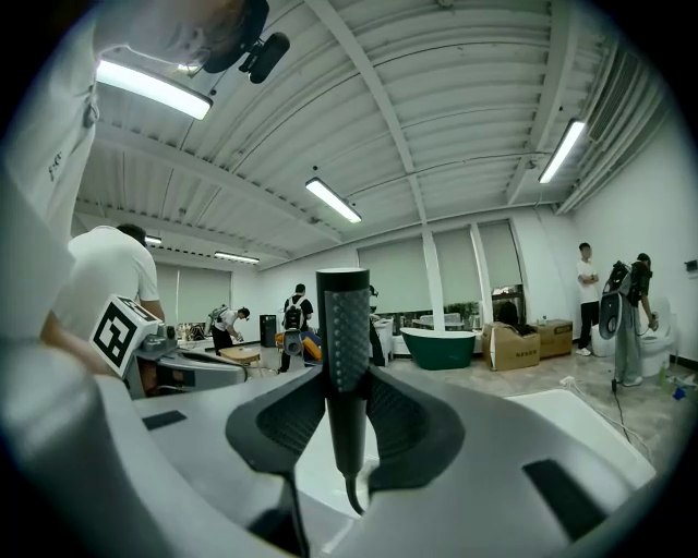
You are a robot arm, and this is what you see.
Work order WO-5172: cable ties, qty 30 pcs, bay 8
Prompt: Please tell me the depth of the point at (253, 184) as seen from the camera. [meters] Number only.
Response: 1.78

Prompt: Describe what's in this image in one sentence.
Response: A fisheye view from a gripper holding a dark, textured cylindrical handle, in a white room where several people are working among bathroom fixtures and cardboard boxes.

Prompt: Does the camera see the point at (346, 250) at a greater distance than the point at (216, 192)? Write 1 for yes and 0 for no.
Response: 1

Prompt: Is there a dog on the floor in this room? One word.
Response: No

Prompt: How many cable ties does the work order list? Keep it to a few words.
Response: 30 pcs

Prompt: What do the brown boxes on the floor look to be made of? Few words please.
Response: Cardboard

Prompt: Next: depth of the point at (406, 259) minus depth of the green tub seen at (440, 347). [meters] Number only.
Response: 1.13

